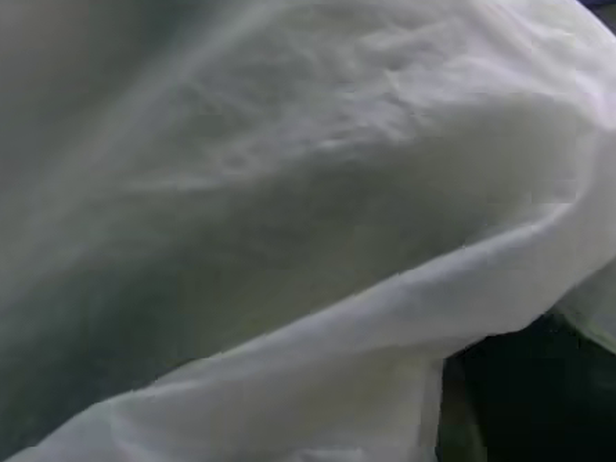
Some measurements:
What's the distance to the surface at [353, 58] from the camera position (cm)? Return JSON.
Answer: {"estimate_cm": 8.4}
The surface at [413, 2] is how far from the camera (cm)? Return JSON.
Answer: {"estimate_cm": 8.8}
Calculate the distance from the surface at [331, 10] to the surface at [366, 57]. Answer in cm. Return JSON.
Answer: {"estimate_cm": 1.4}
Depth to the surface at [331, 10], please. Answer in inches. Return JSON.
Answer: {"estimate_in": 3.6}
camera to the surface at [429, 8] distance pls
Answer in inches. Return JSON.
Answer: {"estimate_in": 3.4}
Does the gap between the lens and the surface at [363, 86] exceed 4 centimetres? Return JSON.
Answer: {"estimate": true}
